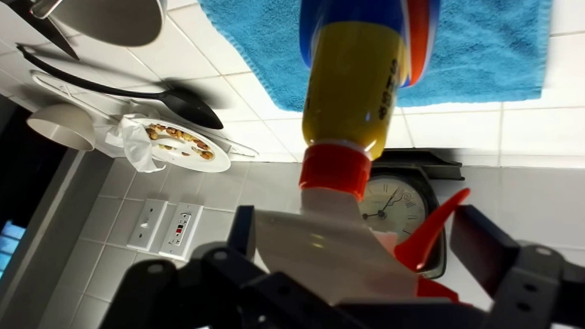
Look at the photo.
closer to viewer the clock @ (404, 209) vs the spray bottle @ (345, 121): the spray bottle
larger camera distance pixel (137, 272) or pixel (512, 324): pixel (137, 272)
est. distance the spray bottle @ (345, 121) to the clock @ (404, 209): 41.9cm
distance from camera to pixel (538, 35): 33.1cm
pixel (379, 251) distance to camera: 15.0cm
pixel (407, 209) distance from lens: 55.5cm
